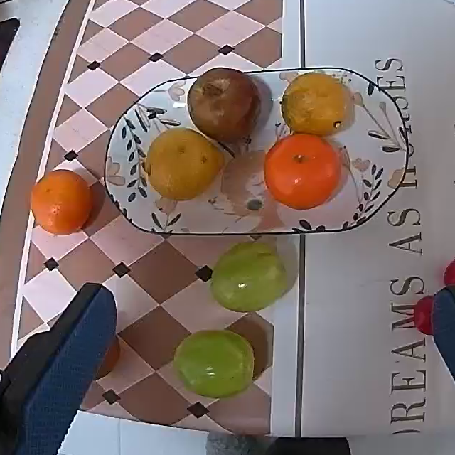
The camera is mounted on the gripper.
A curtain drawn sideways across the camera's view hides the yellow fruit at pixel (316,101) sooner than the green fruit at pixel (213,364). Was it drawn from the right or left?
right
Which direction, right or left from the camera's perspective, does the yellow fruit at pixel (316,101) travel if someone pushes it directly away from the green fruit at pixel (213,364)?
right
